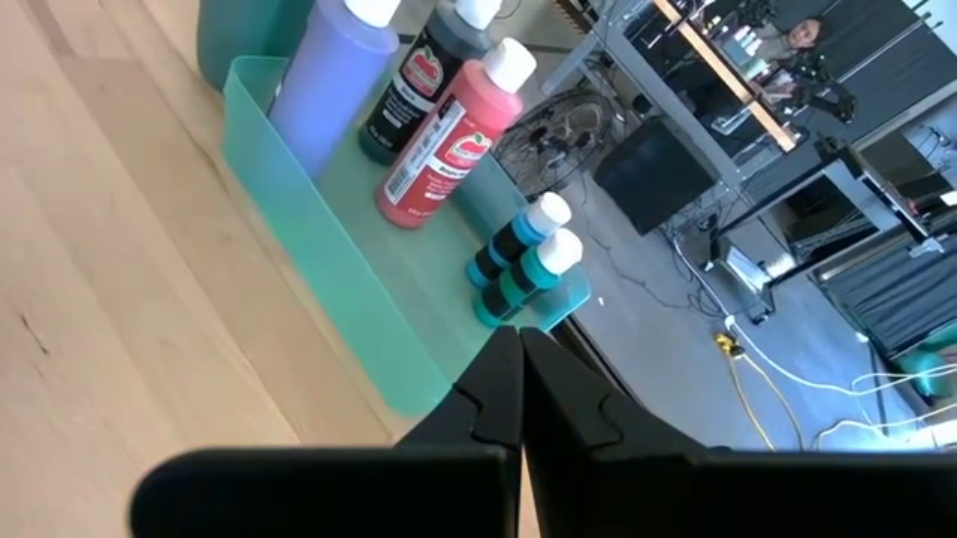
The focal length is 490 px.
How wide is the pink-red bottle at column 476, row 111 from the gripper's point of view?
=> Somewhere near 1.8 in.
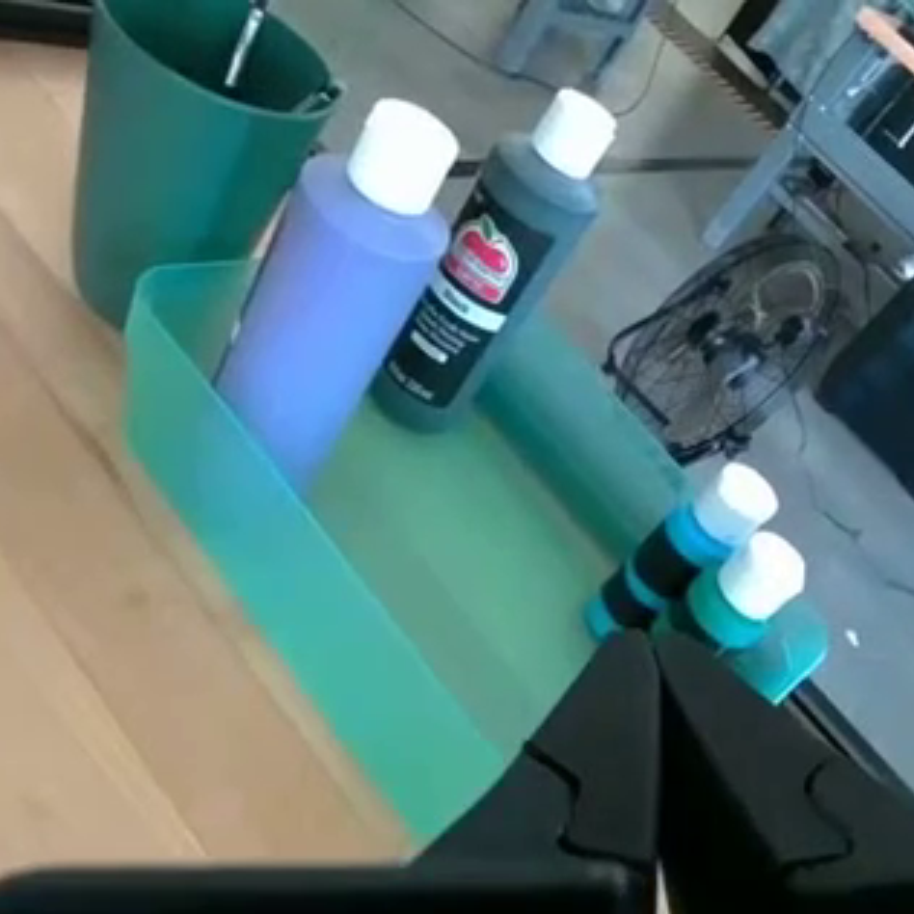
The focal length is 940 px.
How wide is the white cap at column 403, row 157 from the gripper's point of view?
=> Somewhere near 1.0 in.
